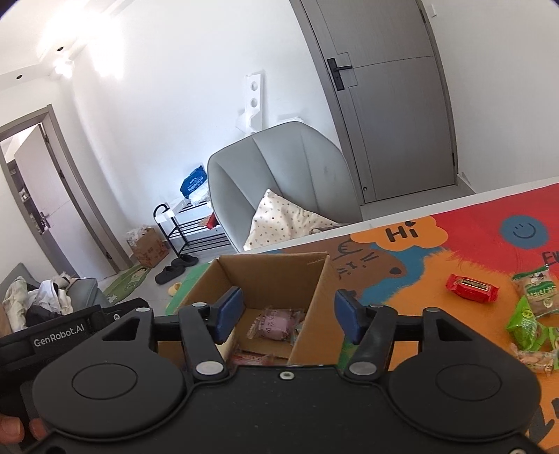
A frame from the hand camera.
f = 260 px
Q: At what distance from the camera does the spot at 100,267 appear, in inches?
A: 94.1 in
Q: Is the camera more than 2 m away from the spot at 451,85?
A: no
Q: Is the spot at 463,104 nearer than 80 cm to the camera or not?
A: no
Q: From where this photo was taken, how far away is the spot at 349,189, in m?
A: 0.827 m
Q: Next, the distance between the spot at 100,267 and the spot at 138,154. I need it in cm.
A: 144.8 cm
